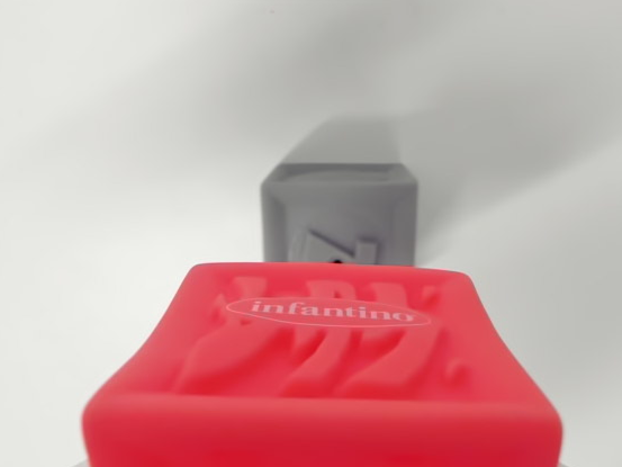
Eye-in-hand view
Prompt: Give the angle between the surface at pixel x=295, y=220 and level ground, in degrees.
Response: 3 degrees

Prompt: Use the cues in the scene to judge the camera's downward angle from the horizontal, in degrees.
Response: 76 degrees

